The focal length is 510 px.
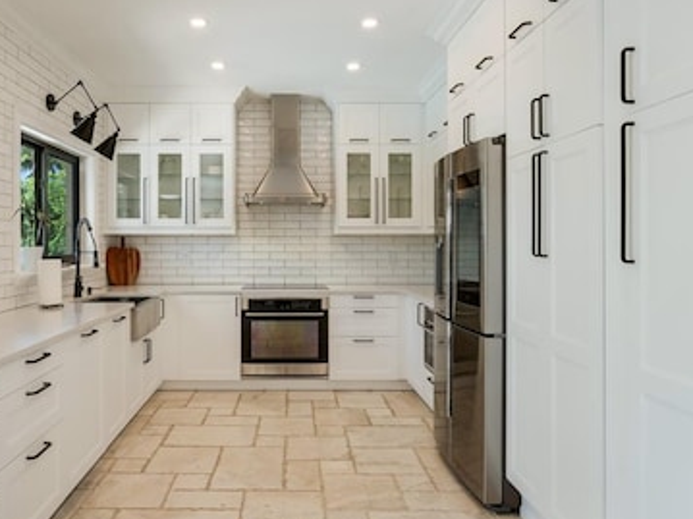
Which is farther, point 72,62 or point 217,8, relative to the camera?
point 72,62

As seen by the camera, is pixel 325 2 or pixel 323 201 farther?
pixel 323 201

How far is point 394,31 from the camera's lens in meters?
3.37

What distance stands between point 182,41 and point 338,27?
1066mm

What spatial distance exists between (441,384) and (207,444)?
1.48 metres

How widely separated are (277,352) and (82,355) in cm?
209

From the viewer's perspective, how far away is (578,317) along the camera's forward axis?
6.33 feet

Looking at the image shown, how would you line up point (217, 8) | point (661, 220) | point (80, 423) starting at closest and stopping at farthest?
point (661, 220) < point (80, 423) < point (217, 8)

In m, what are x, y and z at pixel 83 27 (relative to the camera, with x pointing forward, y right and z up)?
(3.00, -1.66, 1.46)

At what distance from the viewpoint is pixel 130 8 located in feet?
9.16

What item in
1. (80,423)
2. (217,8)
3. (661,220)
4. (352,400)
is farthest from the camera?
(352,400)

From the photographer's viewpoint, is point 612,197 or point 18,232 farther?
point 18,232

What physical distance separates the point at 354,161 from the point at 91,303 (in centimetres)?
264

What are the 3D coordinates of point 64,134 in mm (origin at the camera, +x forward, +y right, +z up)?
(3442, -2052, 911)

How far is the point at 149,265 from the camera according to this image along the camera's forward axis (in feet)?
15.6

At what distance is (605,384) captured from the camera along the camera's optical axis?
179 centimetres

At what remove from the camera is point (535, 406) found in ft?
7.38

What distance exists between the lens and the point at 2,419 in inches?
64.8

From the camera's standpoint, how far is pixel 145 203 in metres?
4.41

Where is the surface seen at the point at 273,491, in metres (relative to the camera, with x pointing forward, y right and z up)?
(2.60, -0.39, -1.18)

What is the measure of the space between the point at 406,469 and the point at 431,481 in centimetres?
17

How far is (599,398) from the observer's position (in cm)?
182

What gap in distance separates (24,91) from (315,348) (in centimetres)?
289
